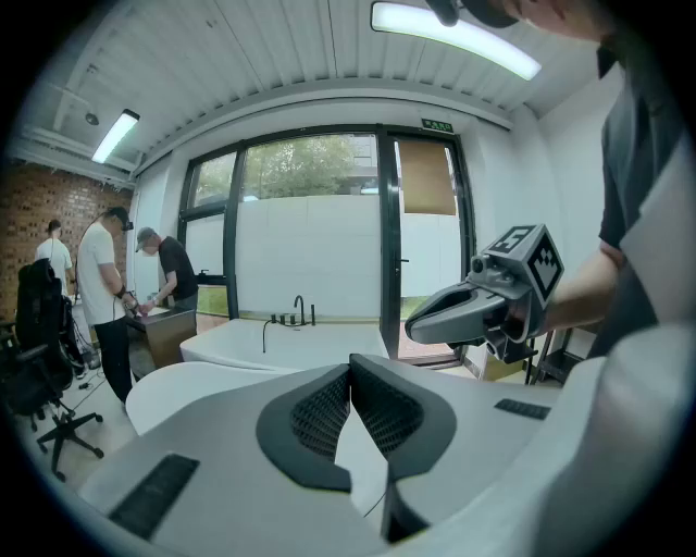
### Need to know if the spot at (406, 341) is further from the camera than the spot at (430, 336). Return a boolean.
true

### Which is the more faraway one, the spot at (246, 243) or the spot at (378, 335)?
the spot at (246, 243)

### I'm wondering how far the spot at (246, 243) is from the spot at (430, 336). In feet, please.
approximately 6.2 feet

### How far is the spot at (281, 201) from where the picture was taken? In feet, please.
approximately 5.0 feet

